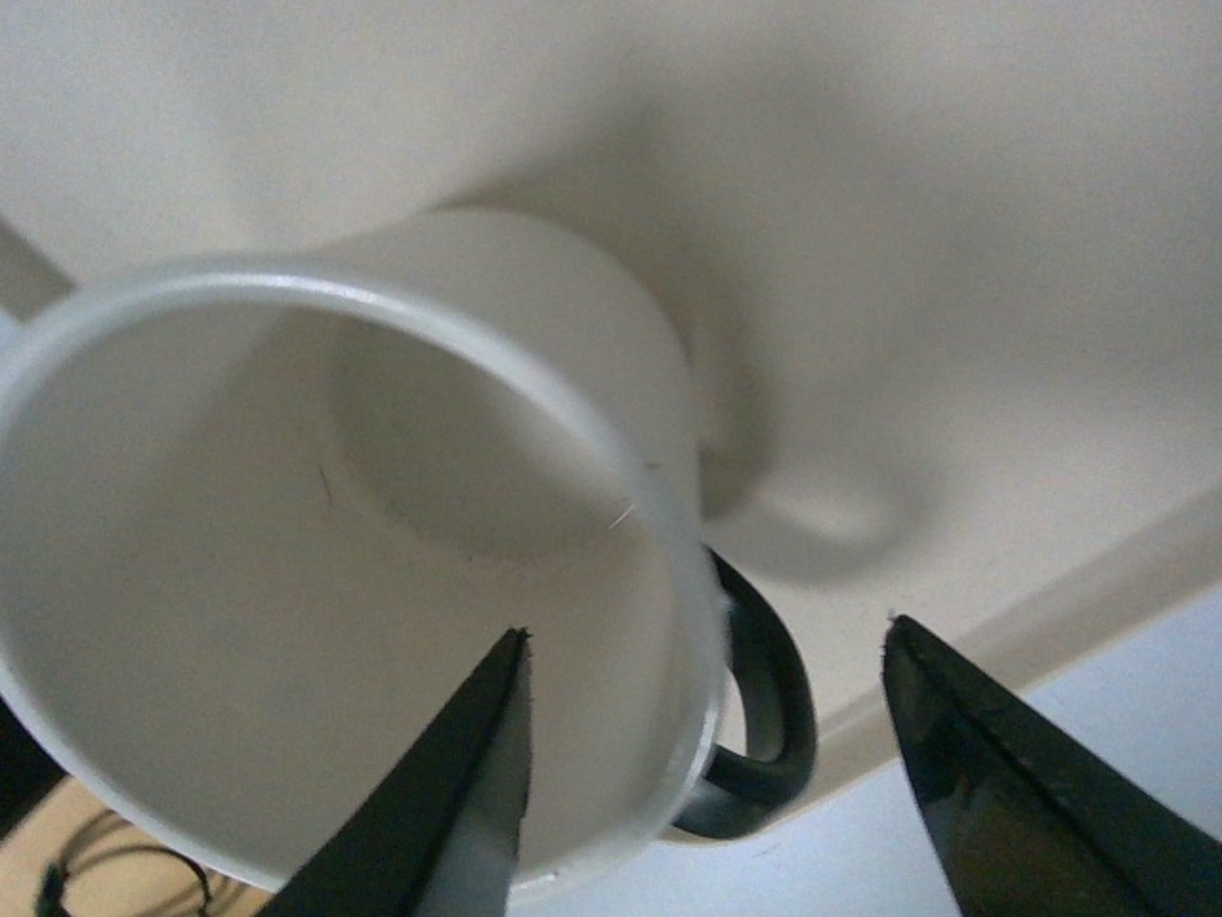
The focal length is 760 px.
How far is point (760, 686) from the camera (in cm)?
12.5
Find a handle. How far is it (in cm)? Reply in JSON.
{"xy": [768, 713], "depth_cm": 12.4}
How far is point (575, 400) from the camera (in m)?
0.07
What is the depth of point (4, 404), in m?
0.08
